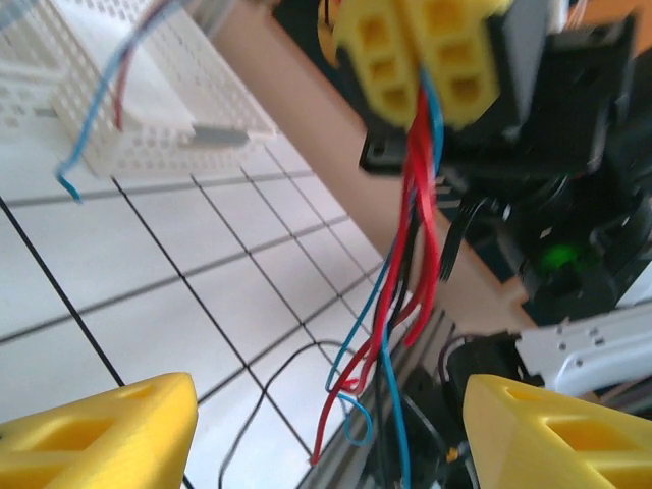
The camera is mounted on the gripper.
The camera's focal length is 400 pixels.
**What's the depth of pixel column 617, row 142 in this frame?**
I'd say 19.3 centimetres.

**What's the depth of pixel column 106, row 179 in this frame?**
I'd say 37.4 centimetres.

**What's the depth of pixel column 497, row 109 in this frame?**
I'd say 12.2 centimetres.

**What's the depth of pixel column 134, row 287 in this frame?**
I'd say 32.5 centimetres.

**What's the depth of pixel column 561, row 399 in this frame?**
I'd say 7.7 centimetres.

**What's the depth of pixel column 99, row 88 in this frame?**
I'd say 33.3 centimetres.

